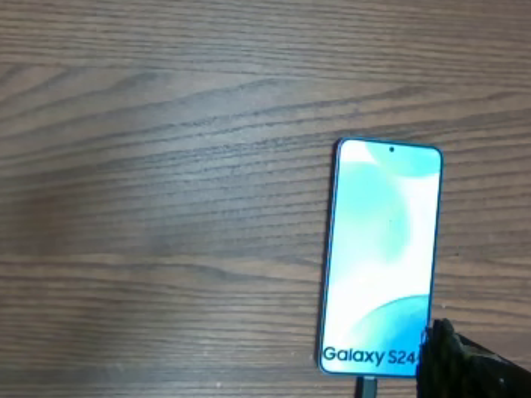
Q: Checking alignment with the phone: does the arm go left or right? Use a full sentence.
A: To bring the tool in line with the phone, nudge it right.
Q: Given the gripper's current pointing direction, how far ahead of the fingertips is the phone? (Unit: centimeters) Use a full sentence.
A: Along the tool axis, the phone sits beyond the tool tip by 20.0cm.
